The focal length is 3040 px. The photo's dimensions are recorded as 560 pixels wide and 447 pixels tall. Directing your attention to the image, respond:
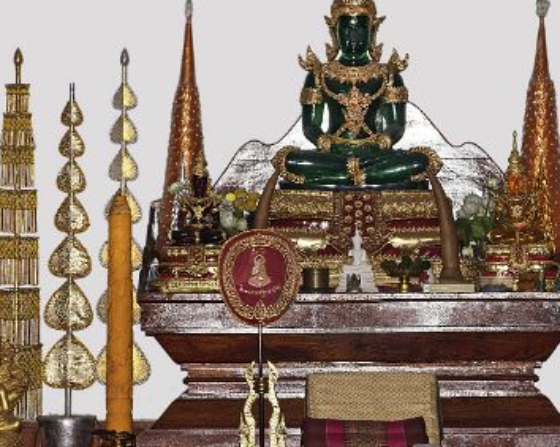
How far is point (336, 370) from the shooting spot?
439 inches

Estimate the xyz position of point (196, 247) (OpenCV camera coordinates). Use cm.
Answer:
(-31, 9, 1127)

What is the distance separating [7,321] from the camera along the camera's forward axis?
12318mm

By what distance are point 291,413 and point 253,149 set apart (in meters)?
2.16

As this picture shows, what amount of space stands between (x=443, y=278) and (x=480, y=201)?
2.77 ft

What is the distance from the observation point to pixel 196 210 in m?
11.4

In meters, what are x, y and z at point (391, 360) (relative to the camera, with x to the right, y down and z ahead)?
(0.41, 0.51, 11.16)

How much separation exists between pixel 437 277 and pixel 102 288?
1.80 metres

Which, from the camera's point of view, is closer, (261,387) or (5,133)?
(261,387)

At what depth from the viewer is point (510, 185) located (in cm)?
1157

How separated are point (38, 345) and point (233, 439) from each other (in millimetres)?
1825

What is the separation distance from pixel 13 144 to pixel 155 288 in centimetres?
137

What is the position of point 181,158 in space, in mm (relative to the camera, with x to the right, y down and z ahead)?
(-400, -262, 12313)

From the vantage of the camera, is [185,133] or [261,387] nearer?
[261,387]

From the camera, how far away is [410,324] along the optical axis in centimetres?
1095

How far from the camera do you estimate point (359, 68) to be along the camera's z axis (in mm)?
12613

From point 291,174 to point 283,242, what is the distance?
4.65 feet

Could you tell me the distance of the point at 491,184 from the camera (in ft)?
39.8

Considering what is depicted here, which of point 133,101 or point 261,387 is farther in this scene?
point 133,101

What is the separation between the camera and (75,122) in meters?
12.4

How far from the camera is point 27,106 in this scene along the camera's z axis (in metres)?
12.4
